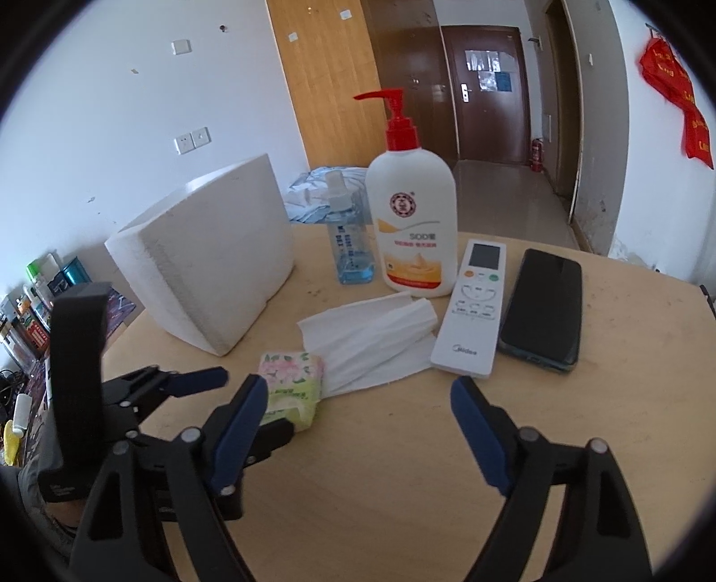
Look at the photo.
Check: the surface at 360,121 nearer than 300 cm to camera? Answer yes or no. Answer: Yes
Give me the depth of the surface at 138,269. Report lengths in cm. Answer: 21.1 cm
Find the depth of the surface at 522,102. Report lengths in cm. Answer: 230.1 cm
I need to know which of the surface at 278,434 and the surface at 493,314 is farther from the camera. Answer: The surface at 493,314
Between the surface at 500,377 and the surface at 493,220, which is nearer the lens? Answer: The surface at 500,377
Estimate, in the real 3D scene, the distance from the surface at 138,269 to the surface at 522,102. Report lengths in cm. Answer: 403.1 cm
